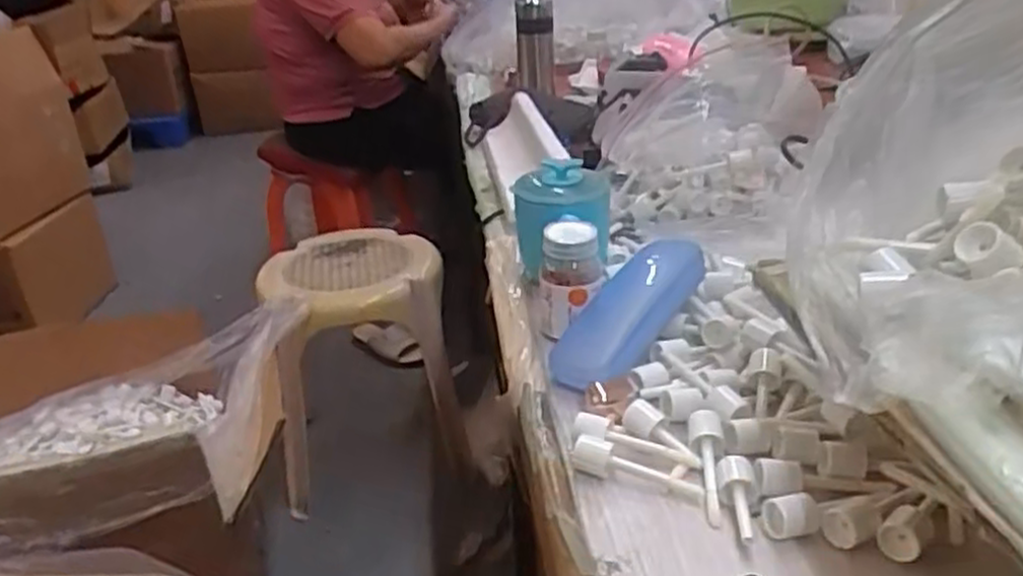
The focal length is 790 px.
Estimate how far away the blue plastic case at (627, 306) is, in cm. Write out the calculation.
Endpoints: (692, 242), (569, 389)
Physical size ~ 13.7 cm
Apparent size = sqrt((692 - 569)**2 + (389 - 242)**2) = 192 px
Depth = focal length * physical size / apparent size = 790 * 13.7 / 192 = 56.4 cm
